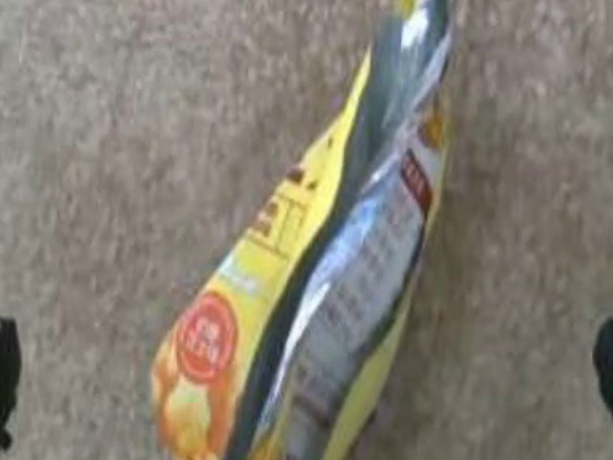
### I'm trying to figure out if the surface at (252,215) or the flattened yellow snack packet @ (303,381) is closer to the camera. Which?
the flattened yellow snack packet @ (303,381)

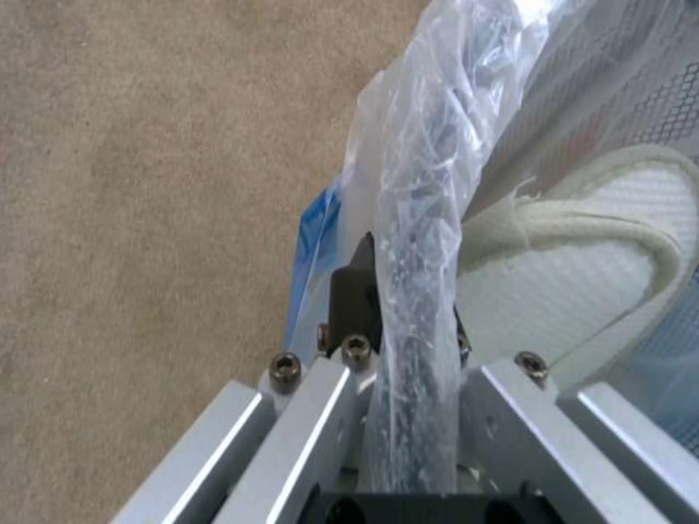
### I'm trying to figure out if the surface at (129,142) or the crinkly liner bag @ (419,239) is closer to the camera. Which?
the crinkly liner bag @ (419,239)

